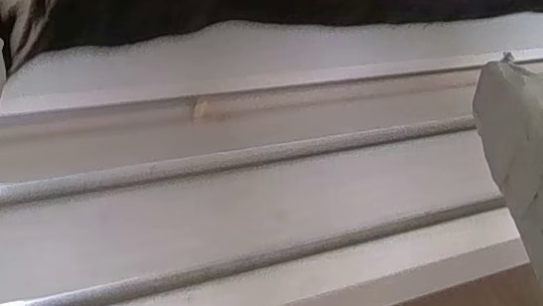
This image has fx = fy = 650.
Input: I need to know: is the spot at [164, 219] nearer the camera than the spot at [437, 241] is?
Output: yep
Input: What distance is there between the spot at [318, 112] and the spot at [121, 200] (inches)?
Output: 4.2 inches
Input: I'm checking: the spot at [121, 200] further than 4.8 inches from the camera?
Output: yep
Input: ok so the spot at [507, 37] and the spot at [326, 128], which one is further away from the camera in this shot
Output: the spot at [507, 37]
Input: Who's closer to the camera, the spot at [165, 162] or the spot at [318, 112]?
Output: the spot at [165, 162]
